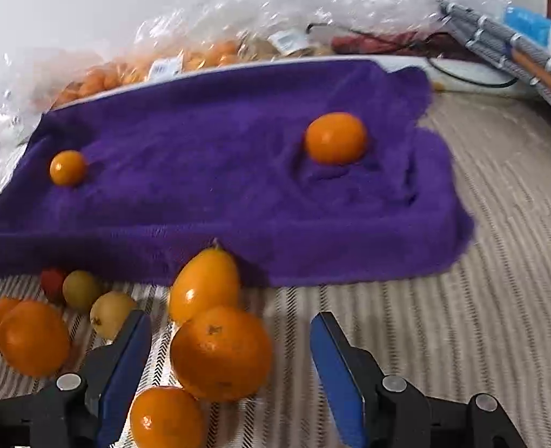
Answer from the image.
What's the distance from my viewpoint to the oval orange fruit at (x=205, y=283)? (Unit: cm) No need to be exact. 14 cm
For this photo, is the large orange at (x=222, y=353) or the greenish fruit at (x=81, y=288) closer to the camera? The large orange
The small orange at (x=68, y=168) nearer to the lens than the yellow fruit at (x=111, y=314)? Nope
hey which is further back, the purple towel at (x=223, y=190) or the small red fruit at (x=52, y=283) The purple towel
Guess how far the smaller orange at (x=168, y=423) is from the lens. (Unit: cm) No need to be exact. 10 cm
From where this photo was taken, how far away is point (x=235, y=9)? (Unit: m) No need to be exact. 0.37 m
